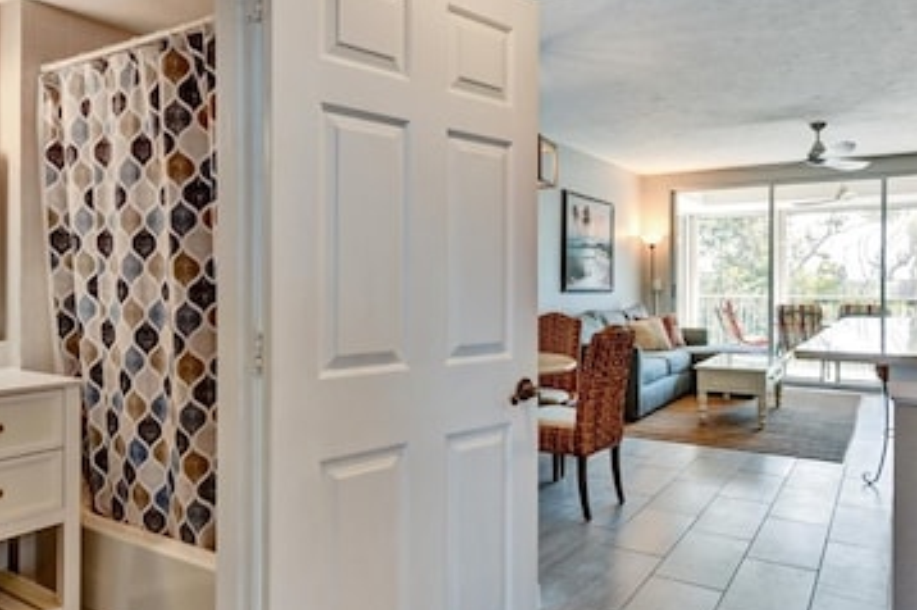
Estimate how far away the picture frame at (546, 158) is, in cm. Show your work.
Edge pixels: (548, 138), (547, 188)
Real size ≈ 32.5 cm
Apparent size = sqrt((548 - 547)^2 + (188 - 138)^2) = 50 px
Focal length ≈ 660 px
Depth = focal length * real size / apparent size = 660 * 32.5 / 50 = 429.0 cm
